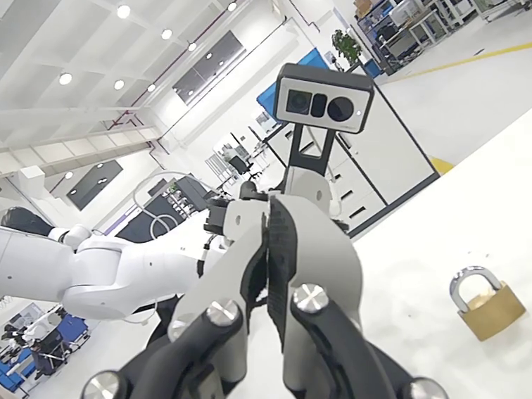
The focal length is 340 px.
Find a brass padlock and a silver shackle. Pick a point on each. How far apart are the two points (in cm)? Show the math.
Brass padlock: pixel (493, 309), depth ≈ 27.4 cm
Silver shackle: pixel (465, 274), depth ≈ 27.8 cm
Offset across the image ≈ 3.7 cm
Depth offset = 27.8 − 27.4 = 0.4 cm
Distance = √(offset across the image² + depth offset²) = √(3.7² + 0.4²) = 3.7 cm
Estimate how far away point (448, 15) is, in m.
5.21
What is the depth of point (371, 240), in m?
0.57
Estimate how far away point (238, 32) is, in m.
6.14
